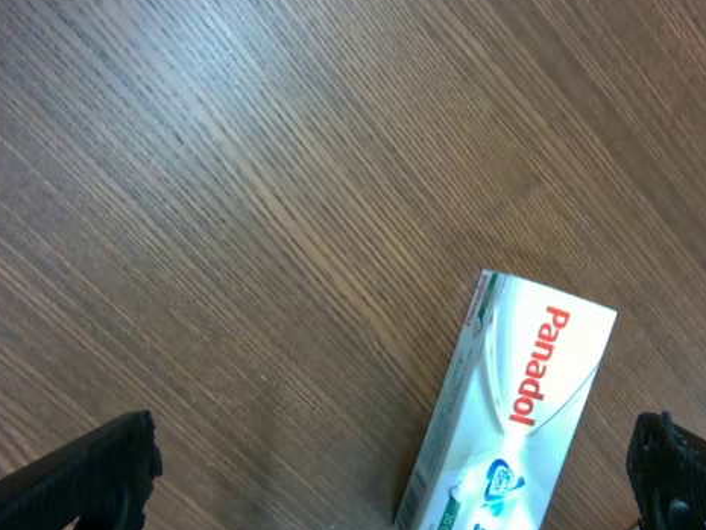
The Euclidean distance from the gripper fingertips to the Panadol box at (x=516, y=400) is 4 inches.
